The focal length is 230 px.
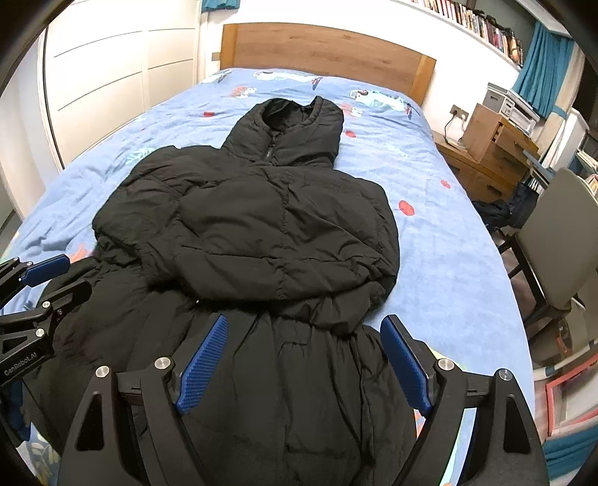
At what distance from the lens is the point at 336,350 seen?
0.22m

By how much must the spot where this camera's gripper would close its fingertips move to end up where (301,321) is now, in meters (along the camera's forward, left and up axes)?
(0.114, 0.003, -0.037)

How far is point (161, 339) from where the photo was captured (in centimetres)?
19.0

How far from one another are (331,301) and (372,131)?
2.620ft

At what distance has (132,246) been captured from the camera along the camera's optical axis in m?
0.24

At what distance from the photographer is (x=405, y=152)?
710mm

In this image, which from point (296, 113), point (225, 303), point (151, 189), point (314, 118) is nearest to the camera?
point (225, 303)

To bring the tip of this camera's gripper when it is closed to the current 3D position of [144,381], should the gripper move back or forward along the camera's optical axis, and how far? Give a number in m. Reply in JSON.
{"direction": "back", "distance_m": 0.074}

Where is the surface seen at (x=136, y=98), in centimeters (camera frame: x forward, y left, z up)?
(87.9, 102.0, 95.6)

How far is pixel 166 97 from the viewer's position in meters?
1.15

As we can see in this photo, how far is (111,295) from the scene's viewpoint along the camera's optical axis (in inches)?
7.75

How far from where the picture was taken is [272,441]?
0.15 metres

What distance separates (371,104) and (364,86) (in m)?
0.21

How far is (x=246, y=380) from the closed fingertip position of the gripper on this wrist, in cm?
10.6

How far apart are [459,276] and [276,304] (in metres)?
0.35

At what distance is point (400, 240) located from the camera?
1.319 ft

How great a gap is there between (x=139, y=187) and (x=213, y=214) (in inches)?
6.49

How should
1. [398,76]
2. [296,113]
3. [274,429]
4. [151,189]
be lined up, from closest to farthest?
[274,429] < [151,189] < [296,113] < [398,76]

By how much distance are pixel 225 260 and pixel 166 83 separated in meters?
1.71

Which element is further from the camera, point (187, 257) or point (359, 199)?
point (359, 199)

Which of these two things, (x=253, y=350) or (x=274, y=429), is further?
(x=253, y=350)

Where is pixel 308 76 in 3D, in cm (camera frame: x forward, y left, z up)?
(103.3, -2.8, 102.2)

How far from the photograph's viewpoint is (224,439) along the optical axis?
0.15 m

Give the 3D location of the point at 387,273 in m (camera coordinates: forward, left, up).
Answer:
(0.257, -0.099, -0.023)

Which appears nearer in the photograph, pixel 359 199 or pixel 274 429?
pixel 274 429

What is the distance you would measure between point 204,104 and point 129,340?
3.177ft

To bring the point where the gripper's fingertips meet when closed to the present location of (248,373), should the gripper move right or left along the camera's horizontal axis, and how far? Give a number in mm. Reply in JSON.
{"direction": "left", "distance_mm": 51}
